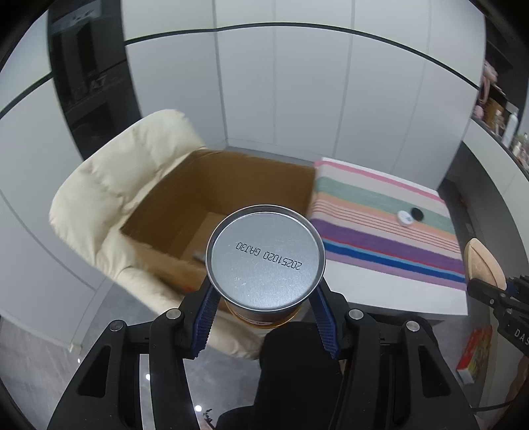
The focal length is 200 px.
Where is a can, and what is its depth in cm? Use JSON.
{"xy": [265, 256], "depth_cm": 9.3}
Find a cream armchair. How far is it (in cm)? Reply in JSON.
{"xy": [94, 202], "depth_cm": 35.1}
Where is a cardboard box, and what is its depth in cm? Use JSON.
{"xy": [171, 226], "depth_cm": 45.8}
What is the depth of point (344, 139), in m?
1.26
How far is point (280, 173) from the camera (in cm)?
43.7
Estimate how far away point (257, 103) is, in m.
1.29
